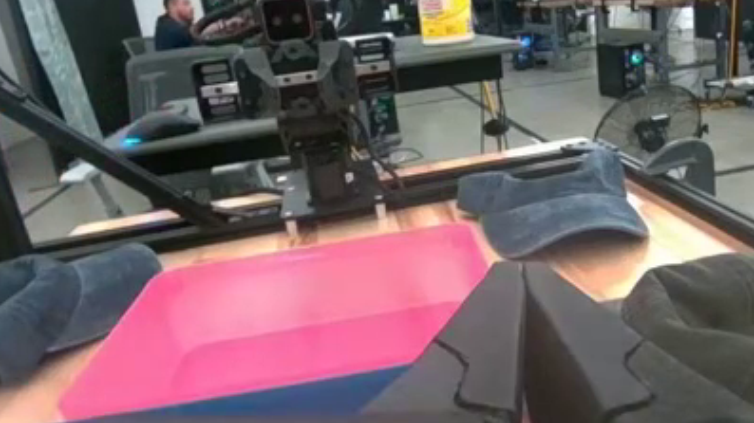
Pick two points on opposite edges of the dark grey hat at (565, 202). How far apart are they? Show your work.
True size ≈ 15.7 cm
Edge pixels: (481, 217), (625, 192)
Apparent size = √((625 - 481)² + (217 - 192)²) = 146 px
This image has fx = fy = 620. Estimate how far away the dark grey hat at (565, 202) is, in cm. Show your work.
Depth = focal length × true size / apparent size = 620 × 15.7 / 146 = 66.7 cm
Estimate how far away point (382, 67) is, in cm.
59.2
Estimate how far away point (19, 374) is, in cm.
48.6
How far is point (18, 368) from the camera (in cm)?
48.2
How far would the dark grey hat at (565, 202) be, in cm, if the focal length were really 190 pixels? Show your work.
Depth = focal length × true size / apparent size = 190 × 15.7 / 146 = 20.4 cm
